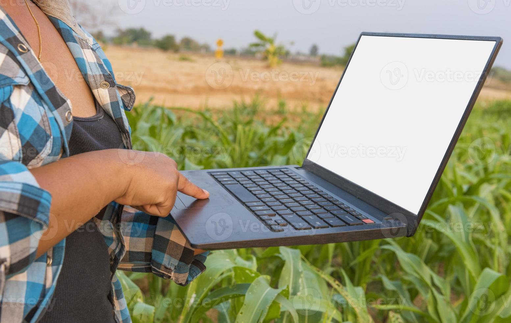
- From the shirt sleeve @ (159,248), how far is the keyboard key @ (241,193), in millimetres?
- 120mm.
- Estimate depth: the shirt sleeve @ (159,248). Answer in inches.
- 30.8in.
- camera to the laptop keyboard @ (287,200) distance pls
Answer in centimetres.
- 78.6cm.
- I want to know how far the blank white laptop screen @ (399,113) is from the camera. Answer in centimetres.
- 80.8cm.
